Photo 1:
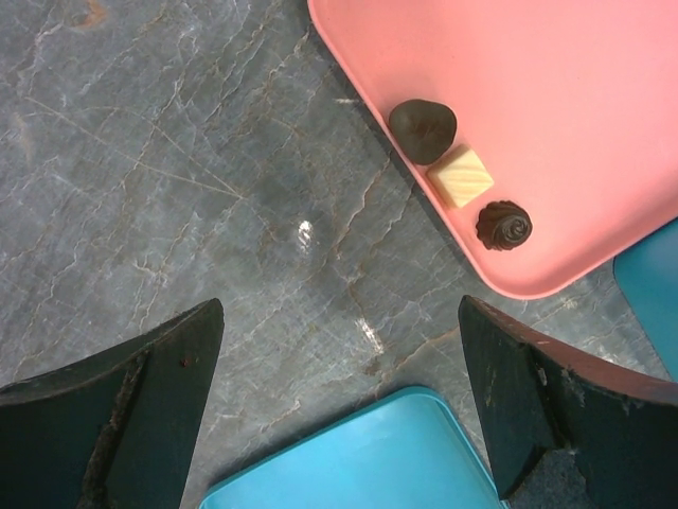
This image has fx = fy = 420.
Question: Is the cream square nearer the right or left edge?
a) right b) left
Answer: a)

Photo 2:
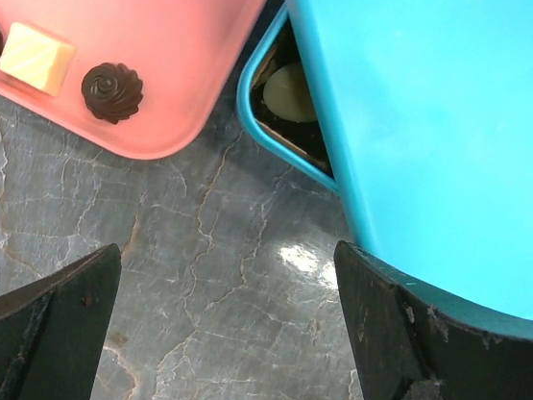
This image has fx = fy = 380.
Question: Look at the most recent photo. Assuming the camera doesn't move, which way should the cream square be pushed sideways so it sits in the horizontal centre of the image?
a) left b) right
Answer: b)

